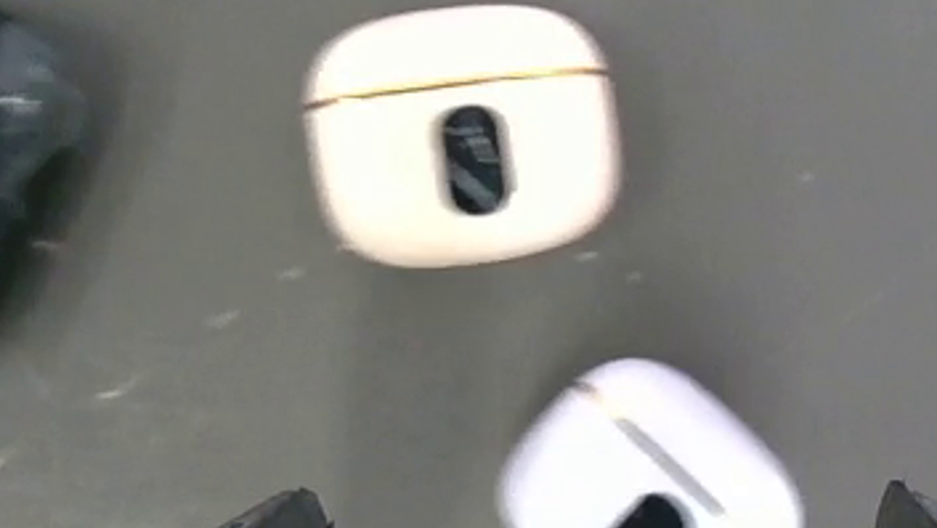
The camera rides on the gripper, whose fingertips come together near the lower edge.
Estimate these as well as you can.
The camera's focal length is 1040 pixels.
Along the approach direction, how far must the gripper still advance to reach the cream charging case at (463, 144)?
about 2.6 inches

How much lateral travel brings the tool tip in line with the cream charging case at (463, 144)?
0.9 inches to the left

